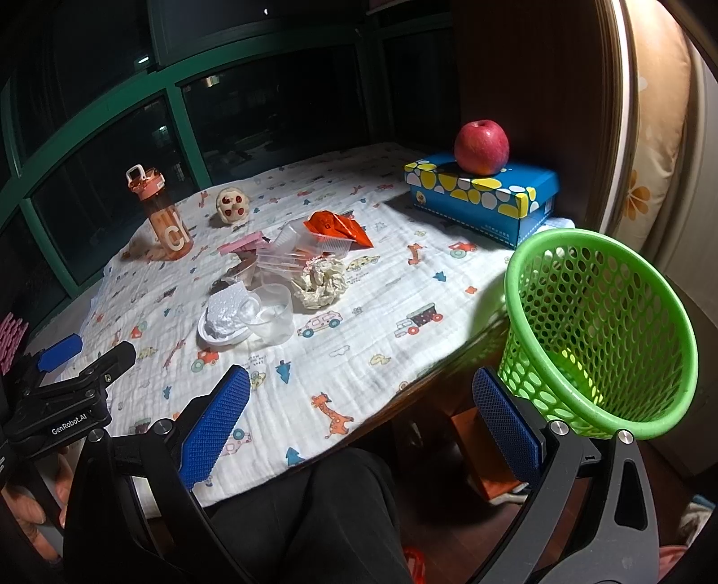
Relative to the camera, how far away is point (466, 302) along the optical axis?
0.296 m

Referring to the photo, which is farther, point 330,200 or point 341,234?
point 330,200

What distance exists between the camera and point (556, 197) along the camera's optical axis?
1.204 ft

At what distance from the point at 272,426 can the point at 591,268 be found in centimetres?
43.5

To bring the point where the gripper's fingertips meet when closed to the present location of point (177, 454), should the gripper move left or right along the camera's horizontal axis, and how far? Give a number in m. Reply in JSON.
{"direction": "left", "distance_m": 0.053}

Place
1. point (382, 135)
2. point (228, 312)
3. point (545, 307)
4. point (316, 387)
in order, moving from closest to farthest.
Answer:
point (316, 387) → point (228, 312) → point (545, 307) → point (382, 135)

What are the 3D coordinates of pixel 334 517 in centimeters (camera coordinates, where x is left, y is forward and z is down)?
(3.0, 23.3, 25.6)

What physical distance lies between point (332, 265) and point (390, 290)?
0.076 metres

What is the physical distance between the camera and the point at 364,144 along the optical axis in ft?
2.893

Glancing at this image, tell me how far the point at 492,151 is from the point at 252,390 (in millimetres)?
420

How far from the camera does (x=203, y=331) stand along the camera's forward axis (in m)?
0.319

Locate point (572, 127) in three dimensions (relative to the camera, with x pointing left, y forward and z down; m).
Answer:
(-0.323, 0.273, -0.248)

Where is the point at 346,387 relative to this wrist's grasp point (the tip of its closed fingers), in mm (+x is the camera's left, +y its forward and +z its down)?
(15, 119, 55)

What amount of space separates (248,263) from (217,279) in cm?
8.7

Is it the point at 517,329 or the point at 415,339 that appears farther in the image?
the point at 415,339

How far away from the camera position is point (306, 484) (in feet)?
0.905

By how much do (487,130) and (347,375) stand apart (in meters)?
0.362

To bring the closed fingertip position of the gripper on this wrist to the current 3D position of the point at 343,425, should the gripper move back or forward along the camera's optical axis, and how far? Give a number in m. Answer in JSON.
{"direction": "forward", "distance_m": 0.089}

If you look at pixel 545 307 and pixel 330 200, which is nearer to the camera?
pixel 545 307

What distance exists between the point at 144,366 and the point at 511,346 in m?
0.486

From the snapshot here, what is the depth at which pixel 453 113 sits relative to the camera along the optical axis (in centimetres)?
60.9

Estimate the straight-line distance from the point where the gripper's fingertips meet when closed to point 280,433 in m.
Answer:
0.150

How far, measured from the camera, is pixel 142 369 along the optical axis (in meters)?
0.302

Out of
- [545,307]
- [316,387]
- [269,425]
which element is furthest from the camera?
[545,307]

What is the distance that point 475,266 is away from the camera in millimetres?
336

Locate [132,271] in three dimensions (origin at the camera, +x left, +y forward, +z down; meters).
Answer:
(0.608, 0.548, -0.049)

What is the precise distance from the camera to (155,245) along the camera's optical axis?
0.623m
